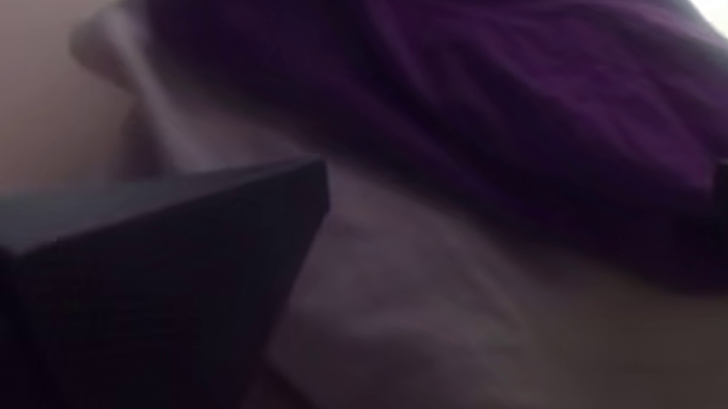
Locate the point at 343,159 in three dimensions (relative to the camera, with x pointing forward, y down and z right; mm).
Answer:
(189, -13, -6)

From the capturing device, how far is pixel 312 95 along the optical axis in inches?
7.51

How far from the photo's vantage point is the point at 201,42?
191 millimetres

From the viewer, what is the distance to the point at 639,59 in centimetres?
22.1

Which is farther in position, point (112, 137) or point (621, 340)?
point (112, 137)

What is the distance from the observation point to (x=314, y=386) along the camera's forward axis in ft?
0.658

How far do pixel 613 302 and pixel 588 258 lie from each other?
18mm

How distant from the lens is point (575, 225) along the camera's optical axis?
196 millimetres

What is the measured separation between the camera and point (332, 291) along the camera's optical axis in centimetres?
18.1

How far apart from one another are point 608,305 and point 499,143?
0.065m

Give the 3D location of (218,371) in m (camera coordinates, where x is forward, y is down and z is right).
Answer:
(0.085, 0.024, -0.021)

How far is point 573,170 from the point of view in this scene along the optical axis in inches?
7.60

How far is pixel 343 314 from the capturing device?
18.3 cm

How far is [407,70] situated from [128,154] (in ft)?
0.388

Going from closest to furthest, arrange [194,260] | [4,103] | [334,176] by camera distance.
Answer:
[194,260] < [334,176] < [4,103]

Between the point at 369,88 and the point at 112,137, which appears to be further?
the point at 112,137

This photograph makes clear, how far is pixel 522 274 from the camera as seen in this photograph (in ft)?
0.610

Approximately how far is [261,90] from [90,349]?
14.4cm

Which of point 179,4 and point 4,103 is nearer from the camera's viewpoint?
point 179,4

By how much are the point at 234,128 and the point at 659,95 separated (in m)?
0.153

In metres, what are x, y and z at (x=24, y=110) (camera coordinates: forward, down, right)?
(0.223, -0.026, -0.137)

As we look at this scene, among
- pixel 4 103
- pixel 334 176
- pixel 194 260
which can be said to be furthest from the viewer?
pixel 4 103

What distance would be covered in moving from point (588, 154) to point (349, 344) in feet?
0.315
